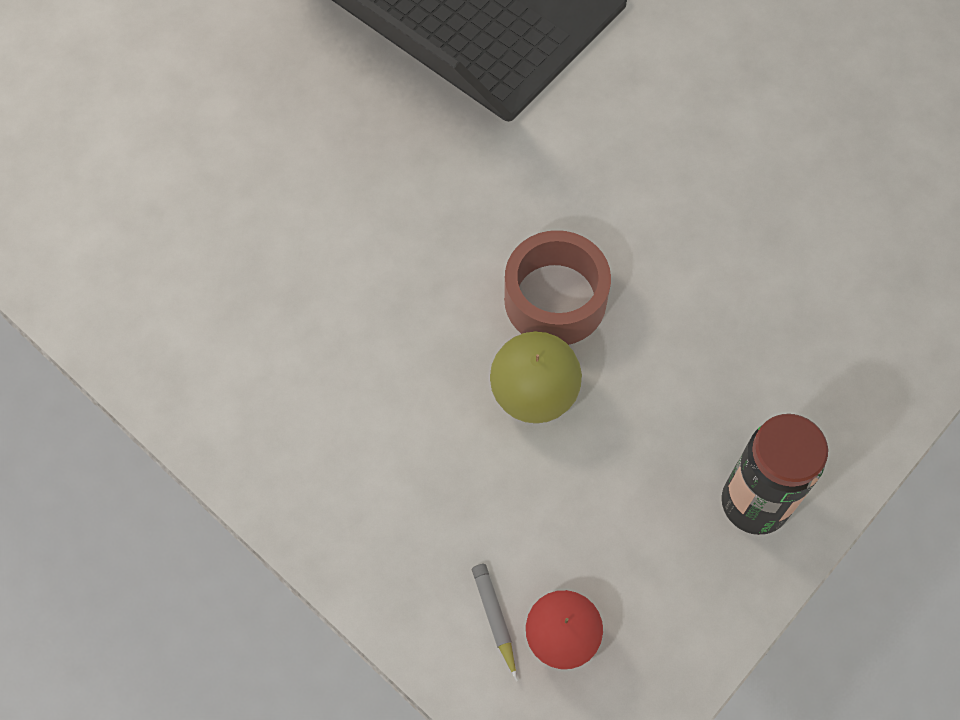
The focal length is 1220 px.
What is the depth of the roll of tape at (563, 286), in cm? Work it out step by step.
Real size ≈ 9.7 cm
Edges: (505, 275), (607, 295)
Apparent size = √((607 - 505)² + (295 - 275)²) = 104 px
Depth = focal length × real size / apparent size = 1220 × 9.7 / 104 = 113.8 cm
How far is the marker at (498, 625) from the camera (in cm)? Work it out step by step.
Real size ≈ 10.2 cm
Edges: (478, 565), (516, 680)
Apparent size = √((516 - 478)² + (680 - 565)²) = 121 px
Depth = focal length × real size / apparent size = 1220 × 10.2 / 121 = 102.8 cm
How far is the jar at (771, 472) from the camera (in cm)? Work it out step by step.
Real size ≈ 5.8 cm
Edges: (743, 453), (805, 494)
Apparent size = √((805 - 743)² + (494 - 453)²) = 74 px
Depth = focal length × real size / apparent size = 1220 × 5.8 / 74 = 95.6 cm
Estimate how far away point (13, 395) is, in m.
2.005
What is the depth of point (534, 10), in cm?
131.3
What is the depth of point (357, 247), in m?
1.211
